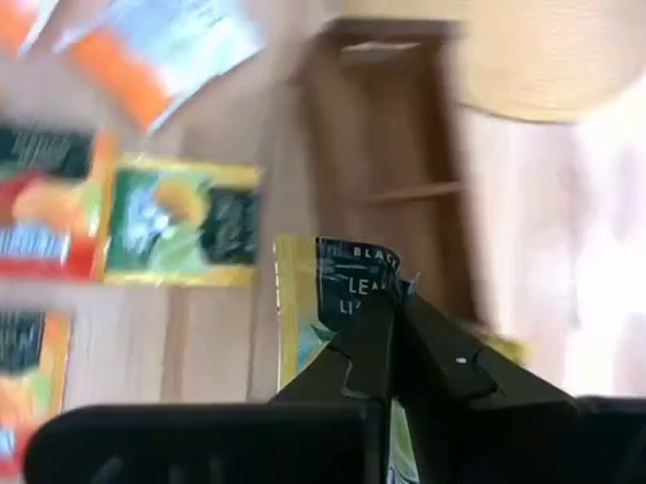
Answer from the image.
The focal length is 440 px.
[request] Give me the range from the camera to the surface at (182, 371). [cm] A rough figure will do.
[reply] Maybe 24 centimetres.
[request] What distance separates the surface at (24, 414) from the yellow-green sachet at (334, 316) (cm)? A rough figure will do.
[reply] 19 centimetres
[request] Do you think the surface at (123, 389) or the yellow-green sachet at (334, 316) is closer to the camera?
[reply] The yellow-green sachet at (334, 316) is closer to the camera.
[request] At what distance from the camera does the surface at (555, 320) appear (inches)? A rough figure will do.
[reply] I'd say 12 inches.
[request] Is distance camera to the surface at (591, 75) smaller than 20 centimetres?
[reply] Nope
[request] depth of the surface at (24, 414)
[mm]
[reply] The camera is 217 millimetres from the surface at (24, 414).
